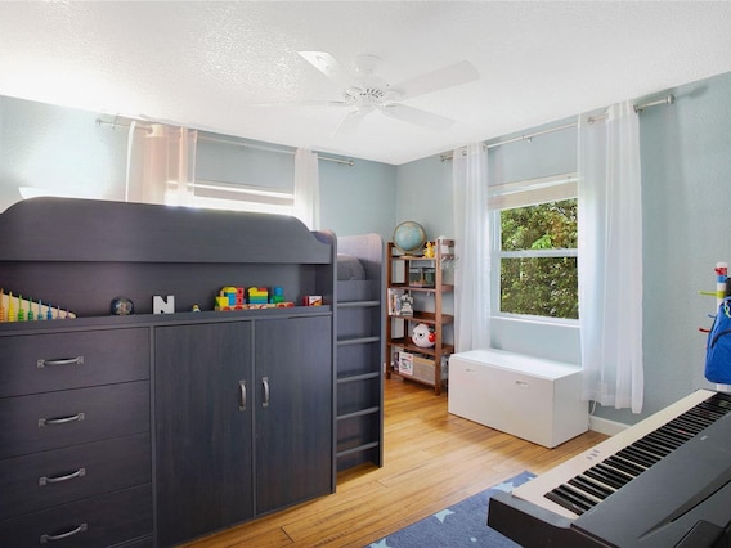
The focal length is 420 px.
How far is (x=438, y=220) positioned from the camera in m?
4.54

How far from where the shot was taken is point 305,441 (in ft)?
7.32

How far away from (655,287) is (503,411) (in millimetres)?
1358

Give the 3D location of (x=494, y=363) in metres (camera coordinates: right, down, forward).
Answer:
(1.02, 0.71, 3.36)

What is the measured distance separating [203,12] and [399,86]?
100 cm

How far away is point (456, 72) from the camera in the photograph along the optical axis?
200cm

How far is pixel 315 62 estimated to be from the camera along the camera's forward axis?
192 centimetres

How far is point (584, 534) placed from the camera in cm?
75

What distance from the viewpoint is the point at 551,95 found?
2935 mm

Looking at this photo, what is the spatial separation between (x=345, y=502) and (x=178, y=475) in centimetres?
89

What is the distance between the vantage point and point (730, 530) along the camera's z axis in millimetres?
761

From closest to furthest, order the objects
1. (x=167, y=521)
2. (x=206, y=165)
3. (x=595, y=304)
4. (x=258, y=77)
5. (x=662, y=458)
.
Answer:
(x=662, y=458)
(x=167, y=521)
(x=258, y=77)
(x=595, y=304)
(x=206, y=165)

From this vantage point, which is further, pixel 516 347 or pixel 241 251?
pixel 516 347

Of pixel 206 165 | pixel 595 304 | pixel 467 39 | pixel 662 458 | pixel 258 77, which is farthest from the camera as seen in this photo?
pixel 206 165

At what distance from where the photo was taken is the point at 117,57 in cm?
235

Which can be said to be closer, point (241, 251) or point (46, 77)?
point (241, 251)

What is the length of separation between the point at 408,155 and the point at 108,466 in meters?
3.84

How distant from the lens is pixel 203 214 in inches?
75.2

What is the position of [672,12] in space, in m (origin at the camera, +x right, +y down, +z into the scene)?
(1.40, -1.20, 1.95)

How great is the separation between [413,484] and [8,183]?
11.1 feet

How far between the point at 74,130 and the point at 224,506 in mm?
2934

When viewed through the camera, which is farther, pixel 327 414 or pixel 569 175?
pixel 569 175

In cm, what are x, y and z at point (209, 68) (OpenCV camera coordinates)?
(-93, -122, 248)
